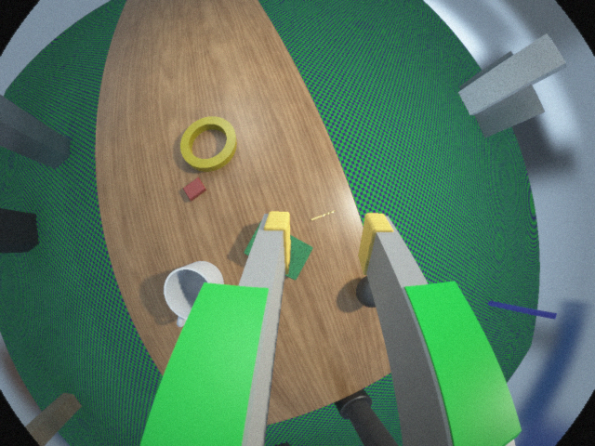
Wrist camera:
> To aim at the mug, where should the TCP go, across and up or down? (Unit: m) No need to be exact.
left: 0.22 metres, down: 0.22 metres
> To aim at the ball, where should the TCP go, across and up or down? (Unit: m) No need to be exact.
right: 0.10 metres, down: 0.24 metres
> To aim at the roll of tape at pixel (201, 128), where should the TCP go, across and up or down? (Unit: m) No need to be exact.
left: 0.22 metres, up: 0.04 metres
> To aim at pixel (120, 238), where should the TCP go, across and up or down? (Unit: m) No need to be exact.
left: 0.39 metres, down: 0.14 metres
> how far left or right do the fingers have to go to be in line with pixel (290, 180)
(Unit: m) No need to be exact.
left: 0.04 metres
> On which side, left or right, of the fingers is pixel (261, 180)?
left
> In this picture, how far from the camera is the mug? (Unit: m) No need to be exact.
0.35 metres
